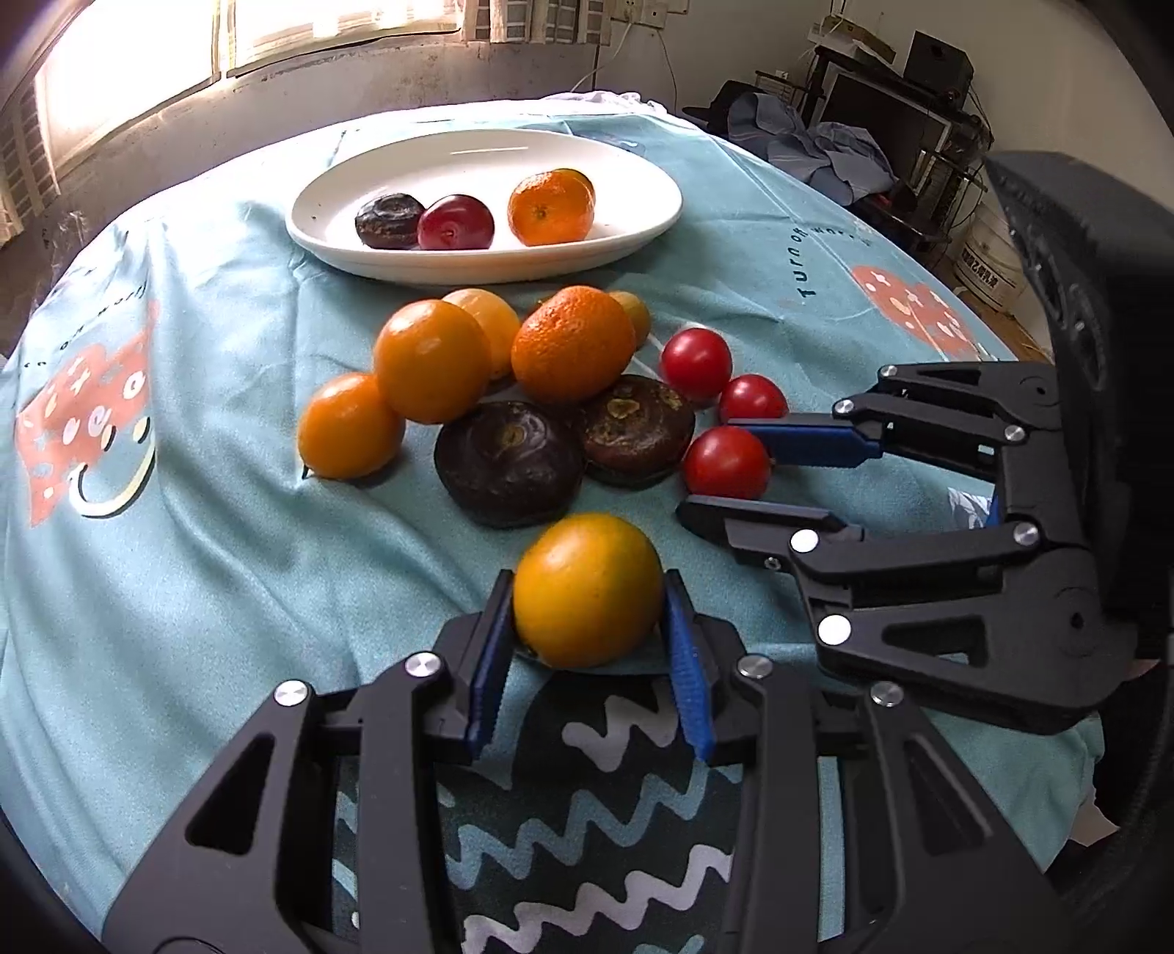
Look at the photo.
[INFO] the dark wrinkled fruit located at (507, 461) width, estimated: 4cm
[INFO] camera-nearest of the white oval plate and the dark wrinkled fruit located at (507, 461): the dark wrinkled fruit
